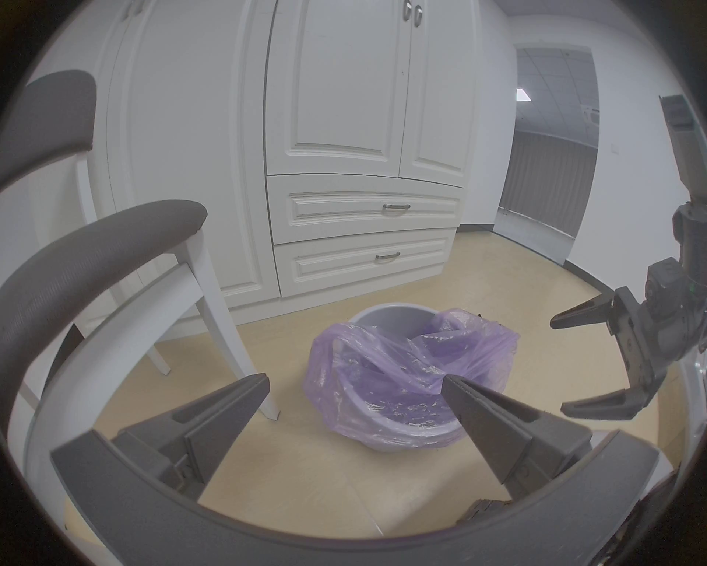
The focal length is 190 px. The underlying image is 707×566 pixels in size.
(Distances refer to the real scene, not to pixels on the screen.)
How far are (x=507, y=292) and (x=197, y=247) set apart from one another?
3.932ft

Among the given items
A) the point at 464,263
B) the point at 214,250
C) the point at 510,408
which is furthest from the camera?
the point at 464,263

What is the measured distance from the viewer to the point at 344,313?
678 mm

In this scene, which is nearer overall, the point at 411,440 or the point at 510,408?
the point at 510,408

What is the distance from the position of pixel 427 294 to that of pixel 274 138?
2.548ft

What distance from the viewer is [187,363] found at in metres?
0.426

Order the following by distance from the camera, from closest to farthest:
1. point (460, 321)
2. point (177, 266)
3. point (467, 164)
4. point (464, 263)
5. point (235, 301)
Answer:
point (177, 266), point (460, 321), point (235, 301), point (467, 164), point (464, 263)

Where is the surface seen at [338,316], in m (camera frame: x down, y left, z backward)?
(0.114, 0.050, -0.663)

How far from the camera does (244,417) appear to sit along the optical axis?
64 millimetres

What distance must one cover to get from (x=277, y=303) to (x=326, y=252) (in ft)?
0.765

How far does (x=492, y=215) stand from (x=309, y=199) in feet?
7.710

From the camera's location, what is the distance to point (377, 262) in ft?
2.320

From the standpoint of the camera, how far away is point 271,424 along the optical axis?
0.344 m

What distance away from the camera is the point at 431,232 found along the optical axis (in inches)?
29.48

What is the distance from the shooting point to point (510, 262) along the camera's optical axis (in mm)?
1226

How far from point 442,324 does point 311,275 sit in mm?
430

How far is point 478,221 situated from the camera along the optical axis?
1.801m

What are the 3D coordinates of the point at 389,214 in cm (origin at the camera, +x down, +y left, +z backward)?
(-23.1, -12.0, -60.9)

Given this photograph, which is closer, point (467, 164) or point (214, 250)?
point (214, 250)

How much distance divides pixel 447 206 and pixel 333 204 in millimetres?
502

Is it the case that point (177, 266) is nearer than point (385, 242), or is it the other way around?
point (177, 266)

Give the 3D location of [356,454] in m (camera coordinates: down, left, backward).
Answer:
(0.345, -0.008, -0.306)

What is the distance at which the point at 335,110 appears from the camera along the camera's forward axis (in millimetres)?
378
